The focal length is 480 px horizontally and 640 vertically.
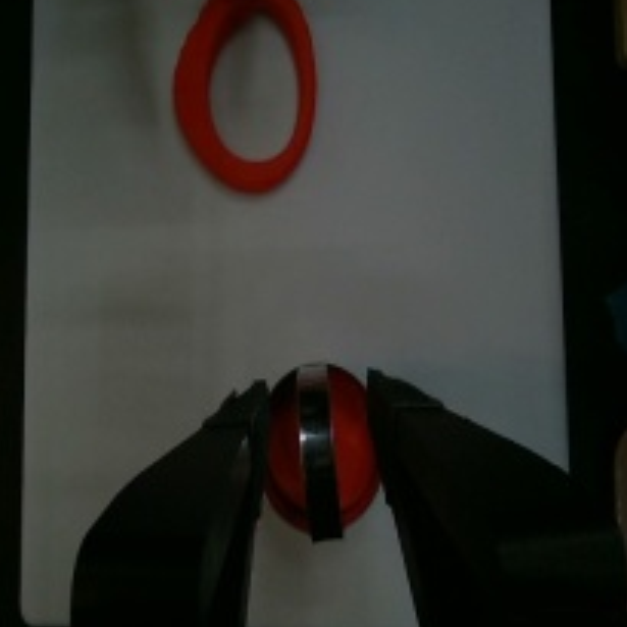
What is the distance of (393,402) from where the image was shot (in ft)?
0.389

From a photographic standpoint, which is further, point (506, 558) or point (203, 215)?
point (203, 215)

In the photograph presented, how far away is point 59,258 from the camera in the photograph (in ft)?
0.789

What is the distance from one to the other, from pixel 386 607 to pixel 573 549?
0.170 meters

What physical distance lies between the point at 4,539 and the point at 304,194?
0.199 metres

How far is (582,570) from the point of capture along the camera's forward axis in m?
0.071

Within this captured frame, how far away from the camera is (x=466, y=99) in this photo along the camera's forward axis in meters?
0.244

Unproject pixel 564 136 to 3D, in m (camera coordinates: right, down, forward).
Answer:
(0.123, -0.065, 0.242)

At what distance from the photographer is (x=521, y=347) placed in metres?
0.233

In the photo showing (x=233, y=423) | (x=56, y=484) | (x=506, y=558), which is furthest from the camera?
(x=56, y=484)

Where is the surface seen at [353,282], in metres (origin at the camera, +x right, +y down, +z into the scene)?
(0.019, -0.011, 0.237)

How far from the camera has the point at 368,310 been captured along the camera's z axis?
0.772 feet

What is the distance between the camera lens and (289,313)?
0.236 m

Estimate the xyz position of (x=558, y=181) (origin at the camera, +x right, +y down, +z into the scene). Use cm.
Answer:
(11.9, -4.8, 24.0)

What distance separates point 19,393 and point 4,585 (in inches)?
2.85

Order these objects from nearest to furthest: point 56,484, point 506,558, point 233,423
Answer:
1. point 506,558
2. point 233,423
3. point 56,484

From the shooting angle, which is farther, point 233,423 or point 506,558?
point 233,423

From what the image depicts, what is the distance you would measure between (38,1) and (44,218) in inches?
3.52

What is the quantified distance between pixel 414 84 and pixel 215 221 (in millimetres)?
112

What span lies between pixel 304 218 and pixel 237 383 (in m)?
0.070

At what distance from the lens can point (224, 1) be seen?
9.58 inches

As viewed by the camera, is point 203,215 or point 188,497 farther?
point 203,215

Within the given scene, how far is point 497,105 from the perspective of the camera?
243 mm
